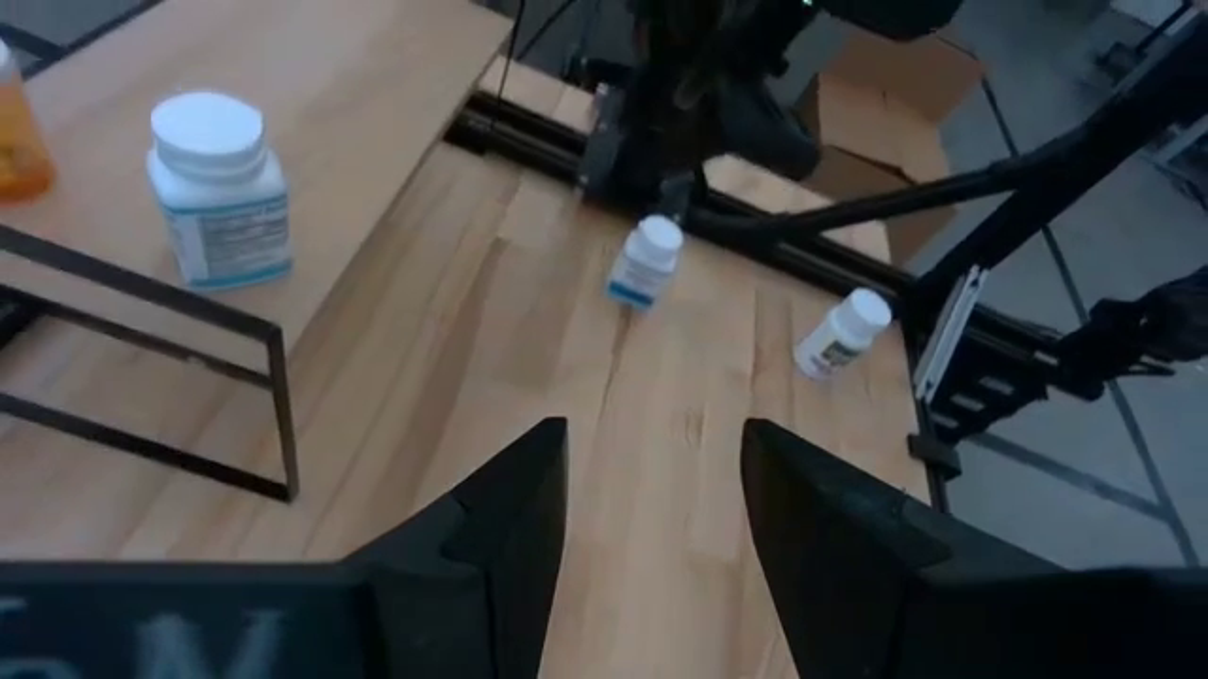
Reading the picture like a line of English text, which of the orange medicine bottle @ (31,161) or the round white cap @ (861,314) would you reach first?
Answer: the orange medicine bottle
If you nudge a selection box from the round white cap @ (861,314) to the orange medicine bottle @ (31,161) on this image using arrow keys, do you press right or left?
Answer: left
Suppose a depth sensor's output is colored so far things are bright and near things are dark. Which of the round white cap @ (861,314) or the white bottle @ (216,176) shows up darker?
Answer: the white bottle
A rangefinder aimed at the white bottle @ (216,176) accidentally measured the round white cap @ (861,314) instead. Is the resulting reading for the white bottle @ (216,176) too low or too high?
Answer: too high
